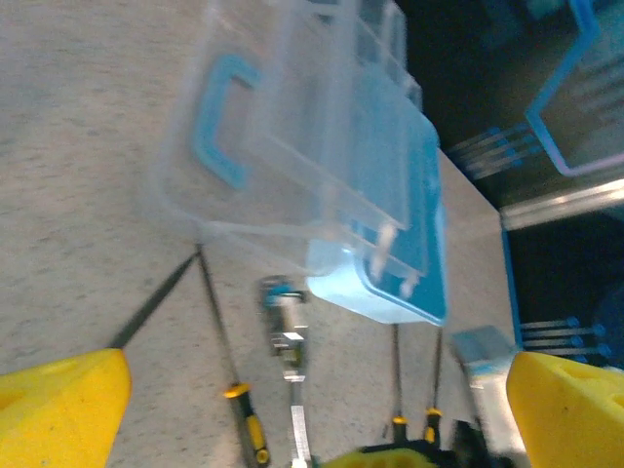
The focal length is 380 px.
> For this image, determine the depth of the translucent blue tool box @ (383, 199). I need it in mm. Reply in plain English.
The camera is 246 millimeters from the translucent blue tool box @ (383, 199).
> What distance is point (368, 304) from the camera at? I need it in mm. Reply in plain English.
About 358 millimeters.
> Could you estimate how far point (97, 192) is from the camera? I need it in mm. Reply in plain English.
243 millimeters.
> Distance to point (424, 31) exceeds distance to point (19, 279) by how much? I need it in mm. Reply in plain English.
Close to 324 millimeters.
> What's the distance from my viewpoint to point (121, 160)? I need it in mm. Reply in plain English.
259 millimeters from the camera.
